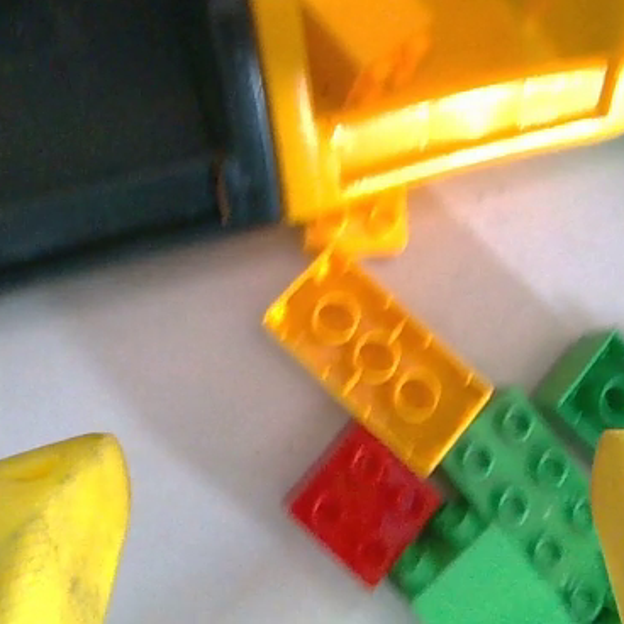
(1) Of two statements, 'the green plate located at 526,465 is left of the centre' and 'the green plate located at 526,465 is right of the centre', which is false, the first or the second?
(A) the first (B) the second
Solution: A
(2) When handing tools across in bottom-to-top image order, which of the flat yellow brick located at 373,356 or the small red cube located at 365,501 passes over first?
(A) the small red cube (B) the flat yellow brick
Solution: A
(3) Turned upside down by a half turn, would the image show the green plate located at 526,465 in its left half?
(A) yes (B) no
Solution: A
